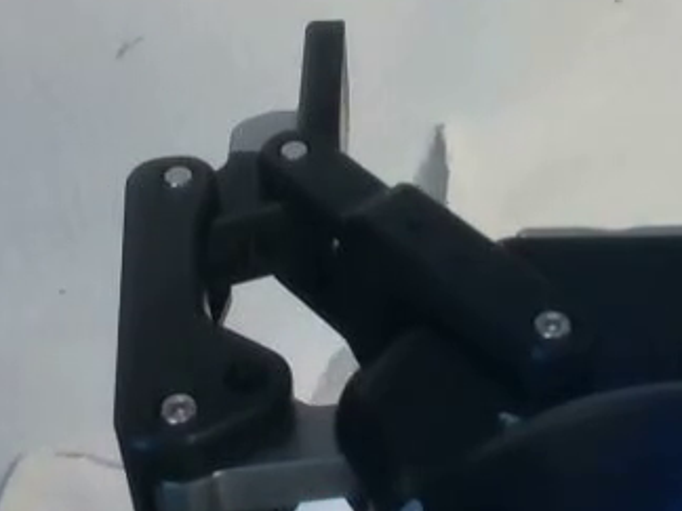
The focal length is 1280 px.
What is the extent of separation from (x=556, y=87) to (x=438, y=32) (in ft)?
0.218

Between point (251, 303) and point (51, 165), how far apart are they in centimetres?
13.4

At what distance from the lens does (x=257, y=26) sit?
0.584 metres

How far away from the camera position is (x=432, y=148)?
0.632 m

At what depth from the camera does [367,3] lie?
1.887 ft

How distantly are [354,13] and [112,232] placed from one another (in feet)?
0.600

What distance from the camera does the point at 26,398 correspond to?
29.95 inches

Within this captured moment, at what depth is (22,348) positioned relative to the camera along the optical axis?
0.731 metres

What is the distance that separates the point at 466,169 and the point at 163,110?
15.2 cm

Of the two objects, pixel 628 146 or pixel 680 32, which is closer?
pixel 680 32

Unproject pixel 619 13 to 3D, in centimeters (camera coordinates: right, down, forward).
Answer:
(12.8, -11.1, 58.0)

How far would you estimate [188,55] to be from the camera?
59.4 cm

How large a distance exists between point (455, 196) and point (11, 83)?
22.1cm

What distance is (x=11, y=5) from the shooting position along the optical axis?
0.575 m

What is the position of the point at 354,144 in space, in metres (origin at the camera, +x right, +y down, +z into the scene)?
(0.007, -0.055, 0.631)

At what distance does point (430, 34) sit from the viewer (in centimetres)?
58.7

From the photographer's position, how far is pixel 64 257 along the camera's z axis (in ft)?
2.240

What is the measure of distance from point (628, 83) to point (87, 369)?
1.138ft

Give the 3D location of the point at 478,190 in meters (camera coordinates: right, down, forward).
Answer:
(0.070, -0.033, 0.647)
